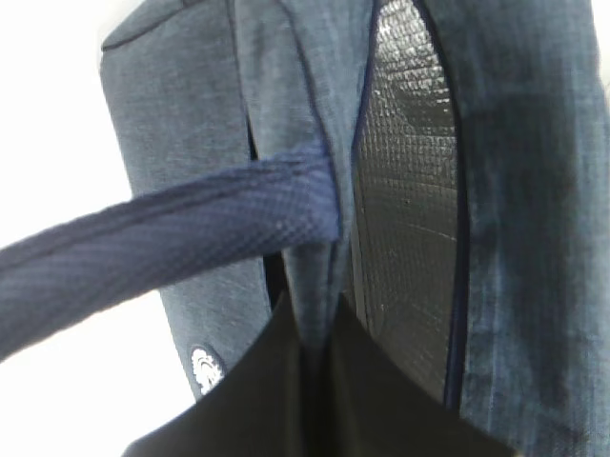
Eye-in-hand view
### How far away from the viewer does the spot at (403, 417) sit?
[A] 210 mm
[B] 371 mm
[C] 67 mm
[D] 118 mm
C

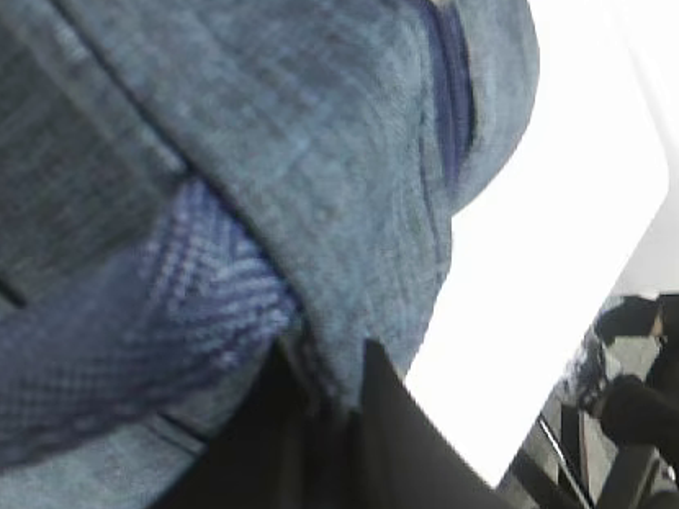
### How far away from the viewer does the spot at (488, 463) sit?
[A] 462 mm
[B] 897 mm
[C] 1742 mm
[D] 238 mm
A

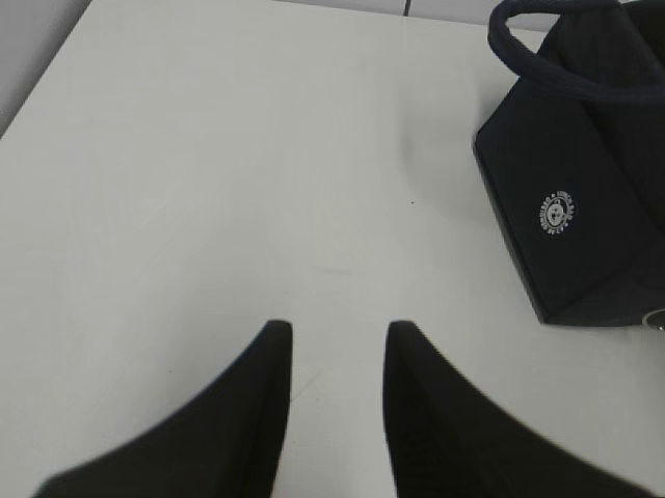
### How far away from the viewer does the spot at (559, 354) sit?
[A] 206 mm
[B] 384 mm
B

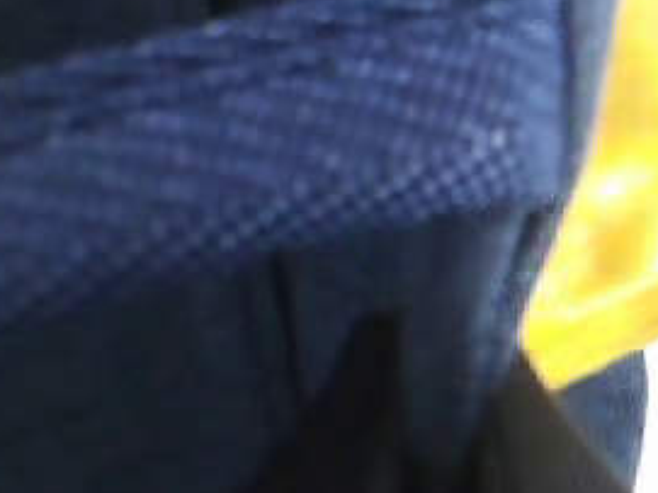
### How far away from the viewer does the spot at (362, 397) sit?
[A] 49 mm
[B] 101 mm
B

